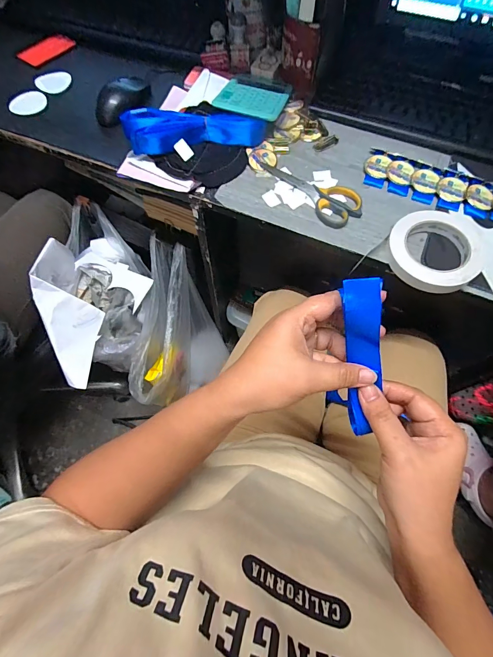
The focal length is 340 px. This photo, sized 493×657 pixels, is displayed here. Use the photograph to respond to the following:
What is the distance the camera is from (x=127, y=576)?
200 mm

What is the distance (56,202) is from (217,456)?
23.37 inches

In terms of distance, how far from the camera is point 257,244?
64.9 cm

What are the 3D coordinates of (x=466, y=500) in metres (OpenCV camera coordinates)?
(0.530, 0.414, 0.813)

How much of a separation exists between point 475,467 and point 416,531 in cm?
72.3

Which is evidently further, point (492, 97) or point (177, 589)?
point (492, 97)

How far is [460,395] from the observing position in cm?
90.3

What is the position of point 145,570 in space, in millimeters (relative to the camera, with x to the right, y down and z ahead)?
(-61, 148, 206)

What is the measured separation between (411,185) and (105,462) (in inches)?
20.72

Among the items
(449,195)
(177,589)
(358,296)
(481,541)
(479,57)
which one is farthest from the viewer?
(481,541)

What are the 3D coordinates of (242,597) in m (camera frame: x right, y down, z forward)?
(-0.002, 0.161, 0.203)

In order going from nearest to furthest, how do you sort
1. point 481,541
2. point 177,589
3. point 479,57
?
point 177,589, point 479,57, point 481,541

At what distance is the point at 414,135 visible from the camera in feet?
1.735

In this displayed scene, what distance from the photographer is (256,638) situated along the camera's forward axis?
188 millimetres

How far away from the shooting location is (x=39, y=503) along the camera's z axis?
28.7cm

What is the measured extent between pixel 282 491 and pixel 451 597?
0.149m

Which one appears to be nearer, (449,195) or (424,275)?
(424,275)

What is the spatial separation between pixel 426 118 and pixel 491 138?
0.327 ft

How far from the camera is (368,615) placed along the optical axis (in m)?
0.217

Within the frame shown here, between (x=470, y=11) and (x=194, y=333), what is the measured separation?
2.340 ft

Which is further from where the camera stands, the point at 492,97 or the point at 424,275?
the point at 492,97

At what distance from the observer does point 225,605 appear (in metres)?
0.198

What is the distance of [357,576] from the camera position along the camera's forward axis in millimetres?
243
